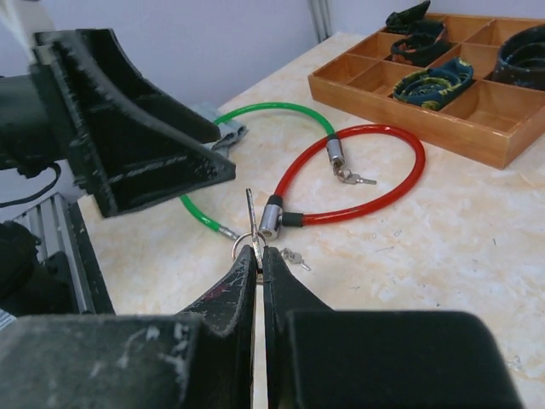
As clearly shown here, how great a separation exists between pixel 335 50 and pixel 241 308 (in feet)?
2.537

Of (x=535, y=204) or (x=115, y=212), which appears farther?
(x=535, y=204)

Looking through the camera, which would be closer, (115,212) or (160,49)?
(115,212)

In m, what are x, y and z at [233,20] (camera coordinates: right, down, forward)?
(-0.084, -0.407, 0.720)

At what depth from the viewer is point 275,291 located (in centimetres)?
9.2

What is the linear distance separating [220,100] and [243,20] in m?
0.181

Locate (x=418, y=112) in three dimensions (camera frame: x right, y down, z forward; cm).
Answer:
(19.0, -12.2, 43.1)

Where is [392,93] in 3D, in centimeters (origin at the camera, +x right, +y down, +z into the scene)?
(16.7, -15.7, 45.8)

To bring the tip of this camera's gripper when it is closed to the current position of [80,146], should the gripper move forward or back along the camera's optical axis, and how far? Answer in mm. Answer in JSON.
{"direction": "forward", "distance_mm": 25}

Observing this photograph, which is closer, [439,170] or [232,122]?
[439,170]

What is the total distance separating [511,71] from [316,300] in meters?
0.454

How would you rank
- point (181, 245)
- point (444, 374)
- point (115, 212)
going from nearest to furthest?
point (444, 374), point (115, 212), point (181, 245)

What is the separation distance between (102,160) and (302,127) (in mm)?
426

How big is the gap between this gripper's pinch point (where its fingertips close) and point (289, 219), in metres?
0.265

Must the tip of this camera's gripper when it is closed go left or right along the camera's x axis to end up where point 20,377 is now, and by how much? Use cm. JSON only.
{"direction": "left", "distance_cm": 1.9}

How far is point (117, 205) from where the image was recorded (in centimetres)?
19.8

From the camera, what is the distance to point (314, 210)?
0.432 meters

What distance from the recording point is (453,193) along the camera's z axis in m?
0.381

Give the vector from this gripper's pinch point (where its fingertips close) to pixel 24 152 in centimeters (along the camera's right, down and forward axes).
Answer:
(-15.0, -5.4, 5.5)

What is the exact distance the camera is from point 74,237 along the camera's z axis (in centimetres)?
56.4

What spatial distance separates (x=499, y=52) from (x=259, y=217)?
1.212 feet

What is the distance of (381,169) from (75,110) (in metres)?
0.369

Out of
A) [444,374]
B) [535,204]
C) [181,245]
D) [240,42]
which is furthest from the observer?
[240,42]

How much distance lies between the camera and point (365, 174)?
1.467 ft

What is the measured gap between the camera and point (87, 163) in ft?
0.586

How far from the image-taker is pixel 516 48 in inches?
16.64

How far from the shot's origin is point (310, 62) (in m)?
0.740
